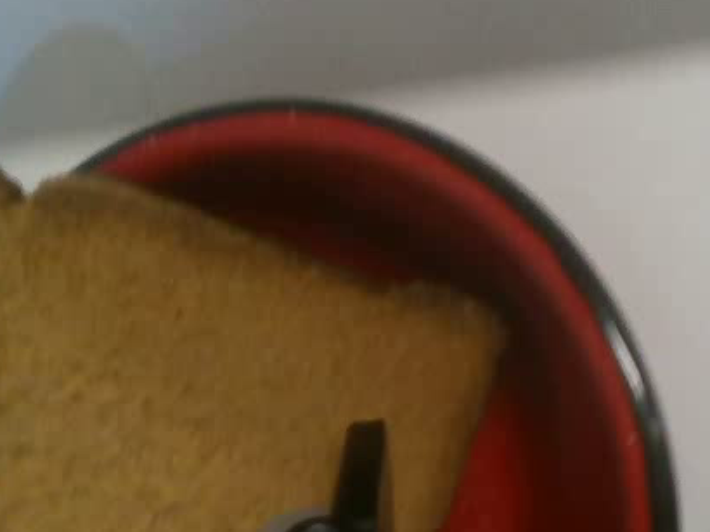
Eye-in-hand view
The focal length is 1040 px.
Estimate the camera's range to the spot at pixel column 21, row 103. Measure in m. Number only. 0.282
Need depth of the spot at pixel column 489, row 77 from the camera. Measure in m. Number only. 0.238
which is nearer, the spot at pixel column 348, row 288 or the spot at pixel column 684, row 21 spot at pixel column 348, row 288
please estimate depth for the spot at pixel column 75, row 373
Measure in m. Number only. 0.185
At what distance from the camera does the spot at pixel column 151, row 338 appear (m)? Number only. 0.185
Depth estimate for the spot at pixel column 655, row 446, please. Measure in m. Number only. 0.171
